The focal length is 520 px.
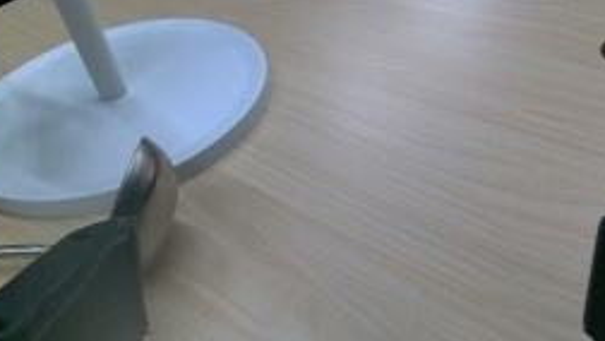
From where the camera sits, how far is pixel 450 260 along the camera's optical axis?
221mm

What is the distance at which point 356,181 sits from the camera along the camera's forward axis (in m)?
0.267

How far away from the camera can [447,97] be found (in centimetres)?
31.1

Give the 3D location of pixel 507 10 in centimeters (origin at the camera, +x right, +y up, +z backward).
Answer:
(14.9, 11.5, -38.0)

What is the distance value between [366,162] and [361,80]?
81mm

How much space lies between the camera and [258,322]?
0.211 meters

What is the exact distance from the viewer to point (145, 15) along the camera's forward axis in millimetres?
464

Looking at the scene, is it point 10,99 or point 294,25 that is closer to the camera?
point 10,99

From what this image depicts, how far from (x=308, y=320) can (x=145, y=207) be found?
79 millimetres

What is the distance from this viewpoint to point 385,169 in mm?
270

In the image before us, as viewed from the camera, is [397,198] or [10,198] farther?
[10,198]

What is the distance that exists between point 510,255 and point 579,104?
0.397 feet

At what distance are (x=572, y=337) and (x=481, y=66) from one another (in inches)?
7.63

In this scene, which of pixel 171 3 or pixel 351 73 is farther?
pixel 171 3

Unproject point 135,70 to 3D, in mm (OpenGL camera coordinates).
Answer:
(-115, 68, -370)

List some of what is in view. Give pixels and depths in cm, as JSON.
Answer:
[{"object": "ladle bowl", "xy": [150, 190], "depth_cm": 20.9}]

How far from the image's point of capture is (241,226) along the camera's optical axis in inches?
10.01

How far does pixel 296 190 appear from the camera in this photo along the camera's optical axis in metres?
0.268
